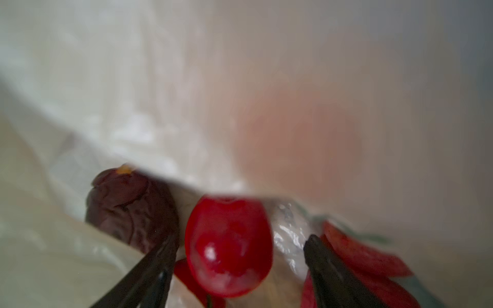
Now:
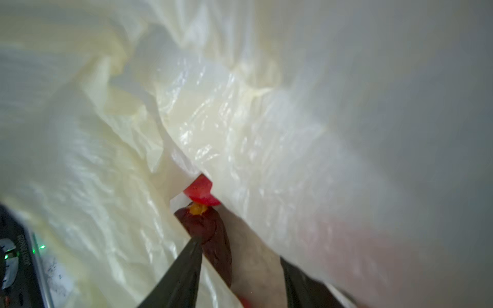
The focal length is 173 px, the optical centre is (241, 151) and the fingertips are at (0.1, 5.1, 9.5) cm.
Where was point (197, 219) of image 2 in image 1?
[123, 178]
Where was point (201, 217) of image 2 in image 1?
[129, 176]
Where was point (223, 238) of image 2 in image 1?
[162, 197]
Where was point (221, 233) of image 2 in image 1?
[159, 191]
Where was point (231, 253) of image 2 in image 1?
[178, 213]
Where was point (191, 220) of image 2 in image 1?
[115, 180]
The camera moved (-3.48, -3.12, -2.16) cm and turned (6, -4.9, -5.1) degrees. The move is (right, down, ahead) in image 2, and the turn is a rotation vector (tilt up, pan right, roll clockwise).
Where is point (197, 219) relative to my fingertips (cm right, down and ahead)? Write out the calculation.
Match in image 1: (123, 178)
Lens distortion: small
Without the rotation = (123, 178) rotated by (-6, 4.9, 5.1) degrees = (139, 185)
Shift in x = 139 − 197 = -58 px
Pixels from centre = 139 − 241 = -102 px
Depth = (focal length × move right − pixels from centre × move ahead) ÷ shift = (173 × (-3.48) − (-102) × (-2.16)) ÷ (-58) = (-602.04 − 220.32) ÷ (-58) = -822.36 ÷ (-58) = 14.2 cm
Right of the camera ≈ -3.7 cm
Down from the camera ≈ 5.2 cm
Offset = (right, down, depth) − fingertips = (-3.7, 5.2, 14.2) − (0.1, 5.1, 9.5) = (-3.8, 0.1, 4.7) cm
Between the fingers? no
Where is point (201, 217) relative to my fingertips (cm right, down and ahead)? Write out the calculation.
Match in image 1: (129, 176)
Lens distortion: small
Without the rotation = (129, 176) rotated by (-6, 4.9, 5.1) degrees = (145, 184)
Shift in x = 145 − 201 = -56 px
Pixels from centre = 145 − 241 = -96 px
Depth = (focal length × move right − pixels from centre × move ahead) ÷ shift = (173 × (-3.48) − (-96) × (-2.16)) ÷ (-56) = (-602.04 − 207.36) ÷ (-56) = -809.4 ÷ (-56) = 14.5 cm
Right of the camera ≈ -3.3 cm
Down from the camera ≈ 5.2 cm
Offset = (right, down, depth) − fingertips = (-3.3, 5.2, 14.5) − (0.1, 5.1, 9.5) = (-3.4, 0.1, 5.0) cm
Between the fingers? no
